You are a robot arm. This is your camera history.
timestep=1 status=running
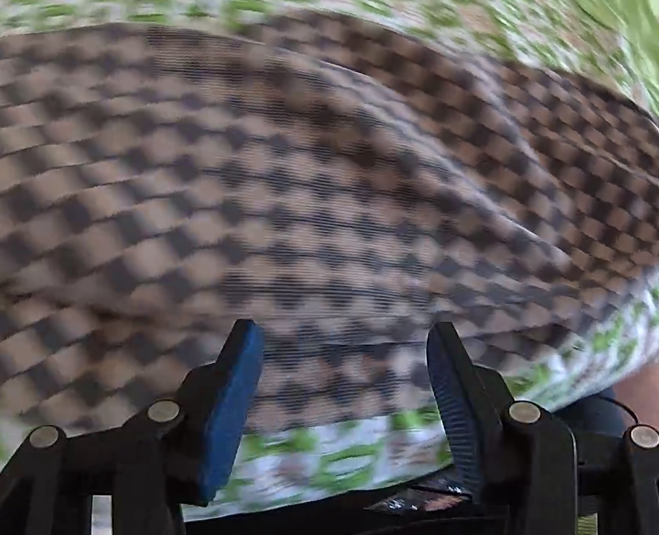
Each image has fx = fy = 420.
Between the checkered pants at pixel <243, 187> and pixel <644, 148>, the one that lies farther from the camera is pixel <644, 148>.
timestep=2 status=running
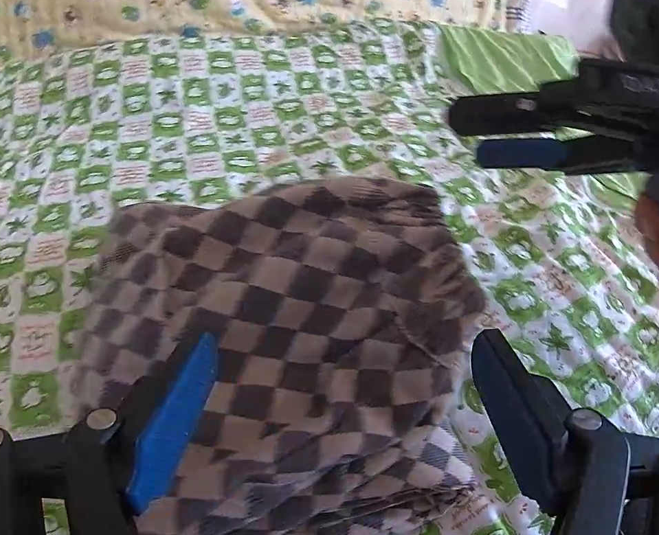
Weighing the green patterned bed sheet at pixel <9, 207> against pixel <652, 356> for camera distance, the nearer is pixel <652, 356>.
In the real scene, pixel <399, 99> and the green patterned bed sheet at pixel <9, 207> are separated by 51 centimeters, point to point.
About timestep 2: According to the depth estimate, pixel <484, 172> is 44 centimeters from the camera.
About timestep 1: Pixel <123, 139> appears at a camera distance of 20 centimeters.
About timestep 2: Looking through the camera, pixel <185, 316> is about 17 centimeters away.
